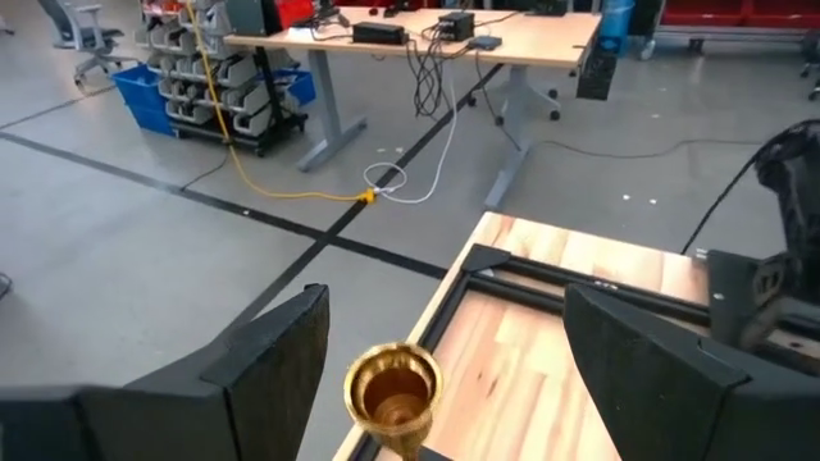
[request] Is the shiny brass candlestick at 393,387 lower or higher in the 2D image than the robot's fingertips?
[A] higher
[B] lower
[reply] B
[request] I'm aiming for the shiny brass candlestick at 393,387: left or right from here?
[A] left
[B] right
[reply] A
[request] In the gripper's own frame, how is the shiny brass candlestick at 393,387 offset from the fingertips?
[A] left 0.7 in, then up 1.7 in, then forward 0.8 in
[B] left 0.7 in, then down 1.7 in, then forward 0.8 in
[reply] B
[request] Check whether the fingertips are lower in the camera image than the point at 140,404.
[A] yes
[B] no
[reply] B
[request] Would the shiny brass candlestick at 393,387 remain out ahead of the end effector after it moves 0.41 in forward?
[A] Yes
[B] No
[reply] A
